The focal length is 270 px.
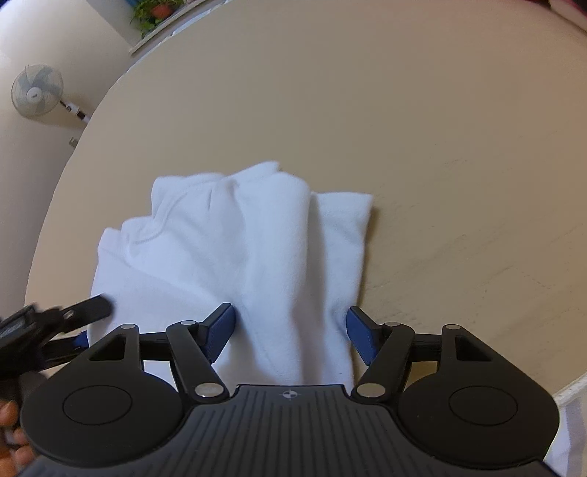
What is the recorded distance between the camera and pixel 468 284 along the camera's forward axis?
0.465 ft

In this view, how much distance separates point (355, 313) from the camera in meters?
0.12

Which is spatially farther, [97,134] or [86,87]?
[86,87]

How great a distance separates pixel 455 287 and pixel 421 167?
94 mm

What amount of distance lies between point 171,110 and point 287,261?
447 mm

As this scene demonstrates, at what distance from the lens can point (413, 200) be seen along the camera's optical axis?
0.18 m

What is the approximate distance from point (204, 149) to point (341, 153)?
0.18 m

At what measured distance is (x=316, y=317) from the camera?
0.457 feet

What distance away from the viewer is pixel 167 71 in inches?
23.72

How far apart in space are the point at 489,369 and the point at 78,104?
2498 mm

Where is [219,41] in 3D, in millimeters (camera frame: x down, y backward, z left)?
(-514, -532, 181)

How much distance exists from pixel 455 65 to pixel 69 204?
2.672 ft

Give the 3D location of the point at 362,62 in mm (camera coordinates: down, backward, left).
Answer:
(-223, -271, -86)

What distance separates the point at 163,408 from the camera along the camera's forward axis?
4.9 cm

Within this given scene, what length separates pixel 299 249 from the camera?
0.463 ft

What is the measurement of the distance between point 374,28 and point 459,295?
39.3 cm

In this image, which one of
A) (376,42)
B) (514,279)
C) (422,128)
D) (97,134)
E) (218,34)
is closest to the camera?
(514,279)

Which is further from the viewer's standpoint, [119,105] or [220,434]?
[119,105]

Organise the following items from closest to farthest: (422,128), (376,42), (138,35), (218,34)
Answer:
(422,128) → (376,42) → (218,34) → (138,35)

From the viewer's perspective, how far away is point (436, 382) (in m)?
0.06

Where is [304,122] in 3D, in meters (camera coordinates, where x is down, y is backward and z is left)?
(-0.126, -0.259, -0.013)

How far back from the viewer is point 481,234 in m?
0.15

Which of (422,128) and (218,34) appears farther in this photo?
(218,34)
